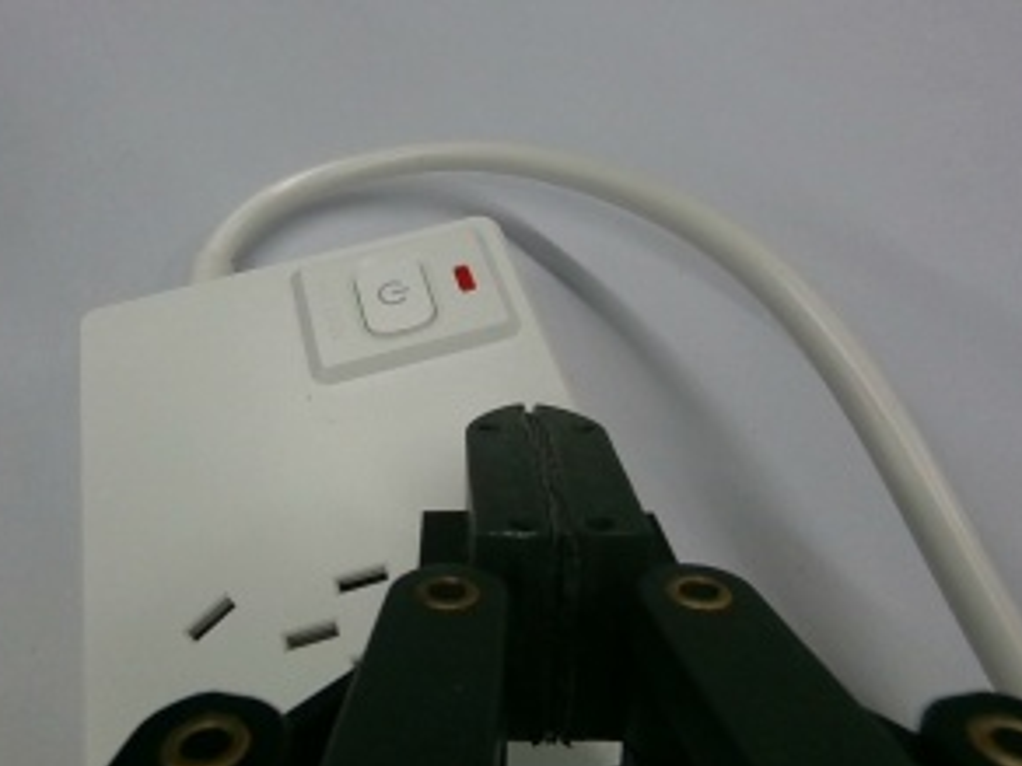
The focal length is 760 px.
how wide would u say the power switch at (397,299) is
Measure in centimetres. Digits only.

1.2

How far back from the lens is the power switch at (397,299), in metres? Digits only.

0.140

